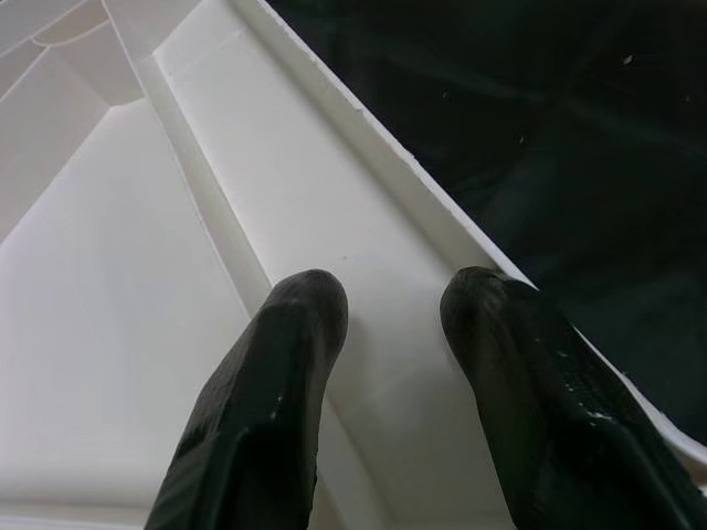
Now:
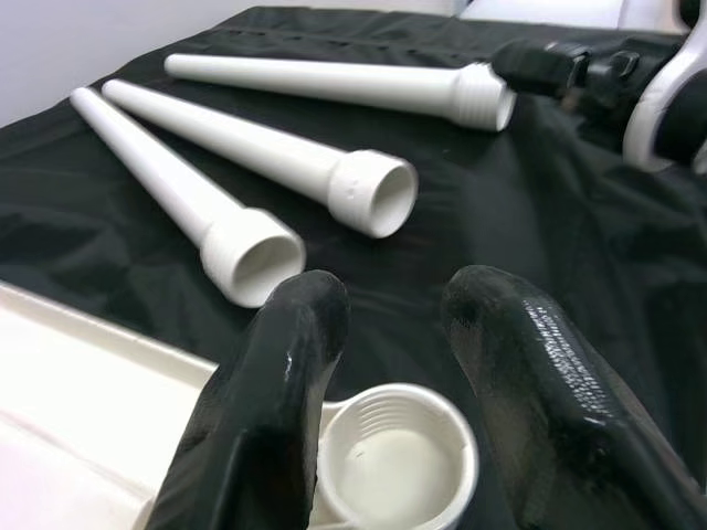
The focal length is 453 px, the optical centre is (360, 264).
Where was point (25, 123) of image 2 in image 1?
out of view
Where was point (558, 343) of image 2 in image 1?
on the gripper
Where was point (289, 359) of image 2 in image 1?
on the gripper
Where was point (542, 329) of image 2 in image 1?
on the gripper
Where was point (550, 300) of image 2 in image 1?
on the gripper
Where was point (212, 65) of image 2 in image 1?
out of view
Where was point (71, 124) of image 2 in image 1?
out of view
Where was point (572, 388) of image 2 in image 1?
on the gripper
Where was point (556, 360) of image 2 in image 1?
on the gripper
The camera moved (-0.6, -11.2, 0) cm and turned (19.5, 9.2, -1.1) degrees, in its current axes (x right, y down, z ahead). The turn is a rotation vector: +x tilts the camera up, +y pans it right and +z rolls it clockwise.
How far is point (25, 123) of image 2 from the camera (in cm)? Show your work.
Same point in image 1: out of view, so can't triangulate
Estimated depth ≈ 42.6 cm
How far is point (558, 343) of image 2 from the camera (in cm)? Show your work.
Same point in image 1: it moves with the camera, so can't triangulate
Estimated depth ≈ 6.3 cm
